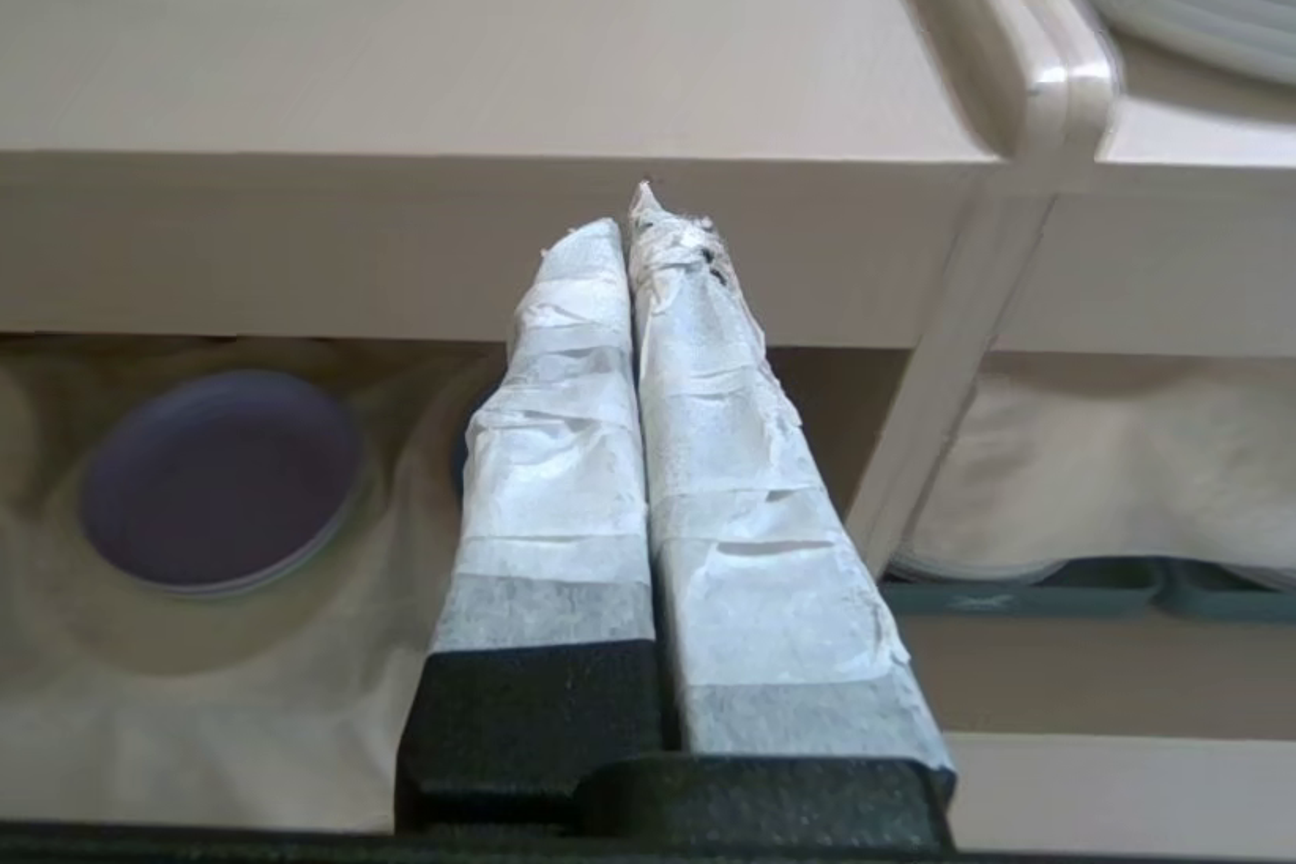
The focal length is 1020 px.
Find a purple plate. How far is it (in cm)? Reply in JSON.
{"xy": [219, 472], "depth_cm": 73.7}
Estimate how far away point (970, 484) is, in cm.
62.6
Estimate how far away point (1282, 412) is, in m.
0.593
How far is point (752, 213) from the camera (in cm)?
34.9
